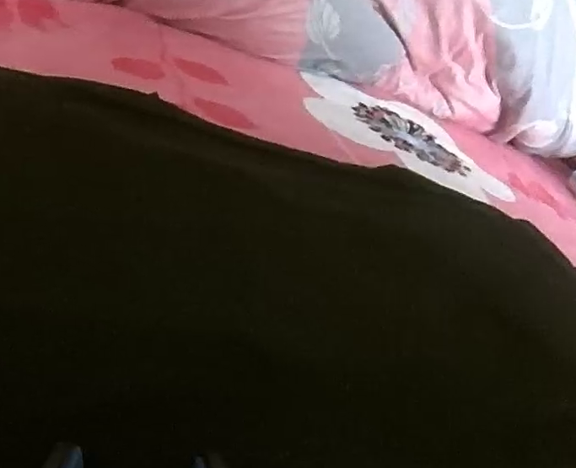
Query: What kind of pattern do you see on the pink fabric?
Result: It has a floral pattern, including a big white flower and darker leaf-like shapes.
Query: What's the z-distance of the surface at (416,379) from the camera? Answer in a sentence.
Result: In this image, the depth of the surface at (416,379) is roughly 0.251 m.
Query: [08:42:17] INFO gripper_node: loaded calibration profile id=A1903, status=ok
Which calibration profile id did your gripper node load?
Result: The gripper node loaded calibration profile A1903.
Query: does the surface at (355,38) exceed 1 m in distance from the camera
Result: nope
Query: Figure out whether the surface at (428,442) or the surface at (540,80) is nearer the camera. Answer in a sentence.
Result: Between the surface at (540,80) and the surface at (428,442), the one more in the foreground is the surface at (428,442).
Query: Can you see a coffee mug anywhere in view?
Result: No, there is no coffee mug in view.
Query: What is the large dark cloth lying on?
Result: It is lying on a pink printed fabric.
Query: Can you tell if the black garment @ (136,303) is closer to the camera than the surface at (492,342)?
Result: yep
